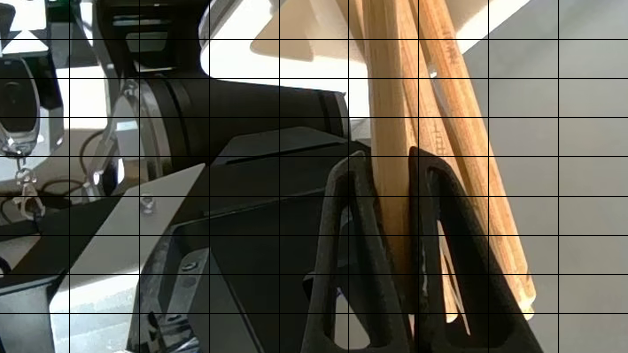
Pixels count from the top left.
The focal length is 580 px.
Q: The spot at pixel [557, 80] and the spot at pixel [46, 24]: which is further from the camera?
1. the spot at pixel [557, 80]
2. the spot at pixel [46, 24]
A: 2.
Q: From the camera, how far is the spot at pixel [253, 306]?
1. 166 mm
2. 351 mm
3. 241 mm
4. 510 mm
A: 2.
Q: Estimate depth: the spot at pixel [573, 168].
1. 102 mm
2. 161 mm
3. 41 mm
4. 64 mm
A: 2.
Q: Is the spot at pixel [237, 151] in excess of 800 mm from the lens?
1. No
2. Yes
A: 1.
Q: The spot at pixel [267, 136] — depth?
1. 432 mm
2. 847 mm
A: 1.
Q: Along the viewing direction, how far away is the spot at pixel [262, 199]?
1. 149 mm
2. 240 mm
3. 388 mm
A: 3.
